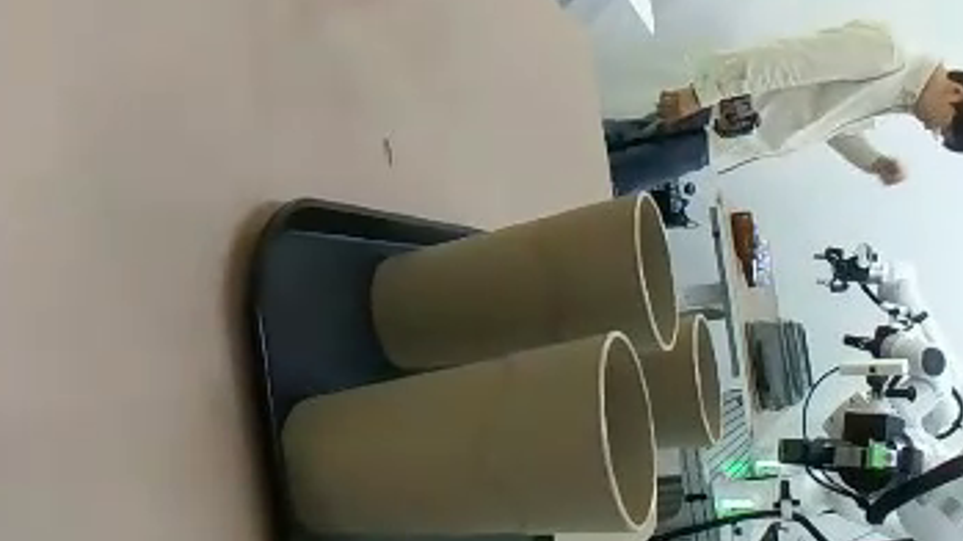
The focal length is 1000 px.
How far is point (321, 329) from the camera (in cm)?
48.4
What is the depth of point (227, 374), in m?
0.411
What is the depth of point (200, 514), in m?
0.376
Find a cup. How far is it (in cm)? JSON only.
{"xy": [531, 443], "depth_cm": 38.5}
